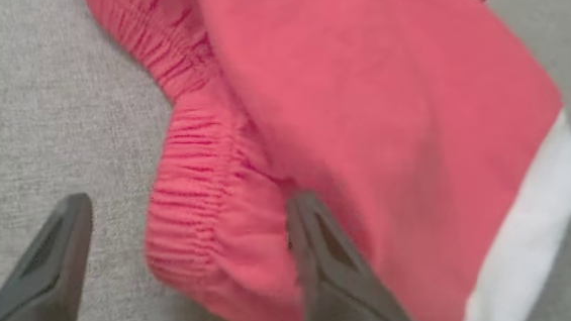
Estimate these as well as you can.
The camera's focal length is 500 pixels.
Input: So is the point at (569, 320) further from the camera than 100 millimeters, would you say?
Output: yes
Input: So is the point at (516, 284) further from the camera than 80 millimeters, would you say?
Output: yes
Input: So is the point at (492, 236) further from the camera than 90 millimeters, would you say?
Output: yes
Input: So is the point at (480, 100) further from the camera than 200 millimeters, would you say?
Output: no
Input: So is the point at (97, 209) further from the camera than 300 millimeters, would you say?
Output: no
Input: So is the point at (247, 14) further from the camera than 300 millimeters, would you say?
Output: no
